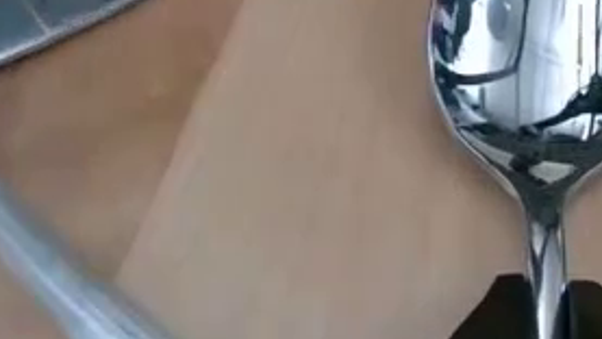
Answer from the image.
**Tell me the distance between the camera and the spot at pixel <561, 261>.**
0.104 m.

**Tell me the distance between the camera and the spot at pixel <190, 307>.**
0.113 m.

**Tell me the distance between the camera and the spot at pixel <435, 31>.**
0.119 m.

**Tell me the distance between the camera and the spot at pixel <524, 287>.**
0.096 m.

